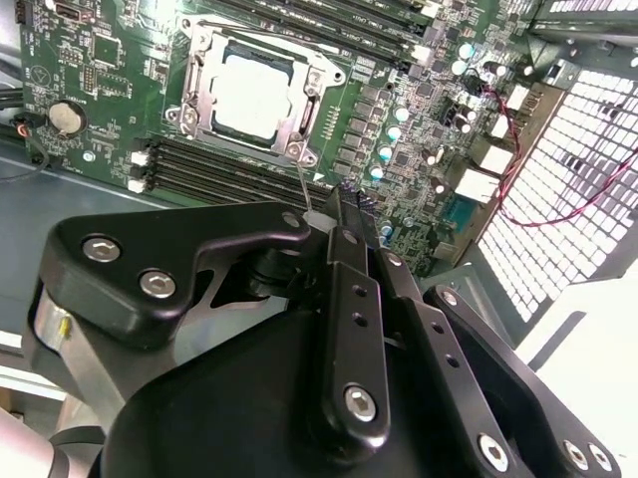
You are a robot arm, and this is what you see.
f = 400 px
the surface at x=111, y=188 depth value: 28.0 cm
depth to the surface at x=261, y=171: 27.1 cm
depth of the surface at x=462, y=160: 25.6 cm
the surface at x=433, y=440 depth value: 7.0 cm
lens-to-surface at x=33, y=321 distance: 7.7 cm
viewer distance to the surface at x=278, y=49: 23.1 cm
